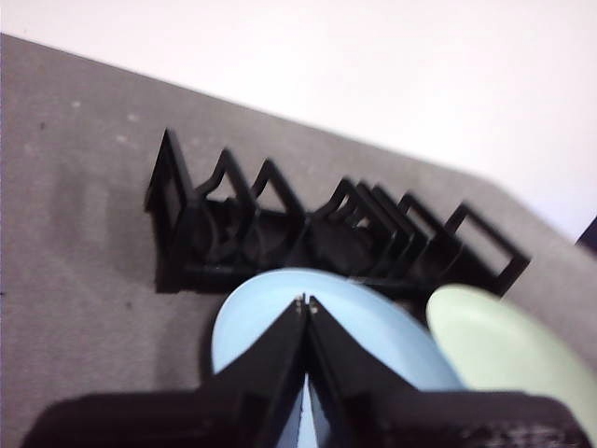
Do I correct left or right to get aligned with the rack at x=317, y=234?
Answer: Right.
Do I correct left or right to get aligned with the blue plate at x=373, y=322?
Answer: Right.
vertical offset, wrist-cam image, gripper line to the blue plate at x=373, y=322
Answer: 0.139 meters down.
